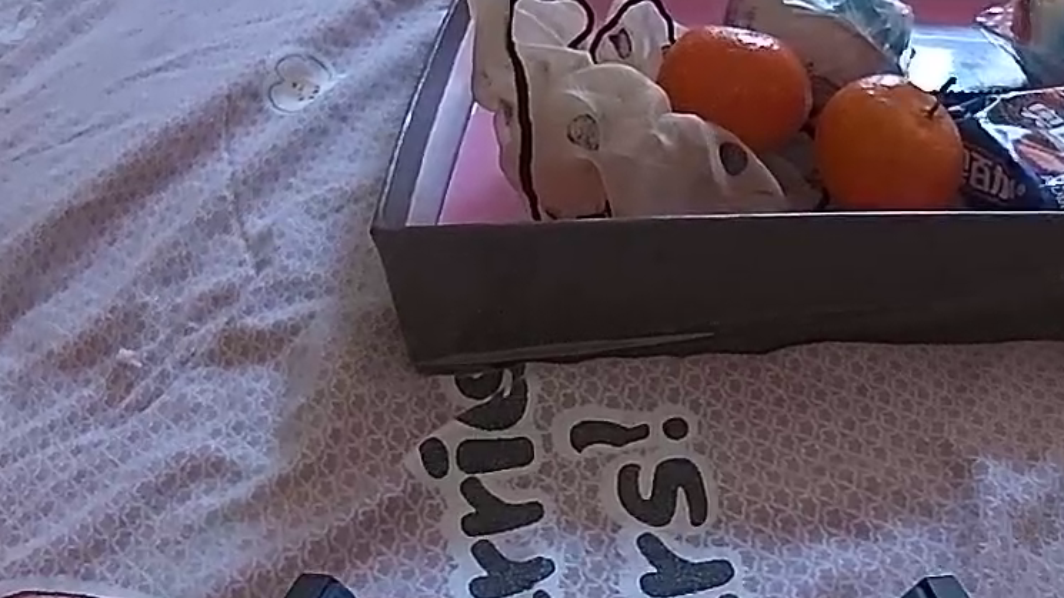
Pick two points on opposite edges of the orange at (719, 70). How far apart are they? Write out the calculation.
True size ≈ 3.9 cm
Opposite edges: (671, 45), (807, 117)
Size in pixels = sqrt((807 - 671)^2 + (117 - 45)^2) = 154 px
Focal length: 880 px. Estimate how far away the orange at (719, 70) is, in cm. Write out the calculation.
Distance = focal length * true size / size in pixels = 880 * 3.9 / 154 = 22.3 cm
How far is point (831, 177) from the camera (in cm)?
20.9
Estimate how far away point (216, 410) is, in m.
0.18
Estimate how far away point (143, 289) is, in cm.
21.3
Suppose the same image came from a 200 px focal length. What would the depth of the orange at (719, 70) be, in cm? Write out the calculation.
Distance = focal length * true size / size in pixels = 200 * 3.9 / 154 = 5.1 cm
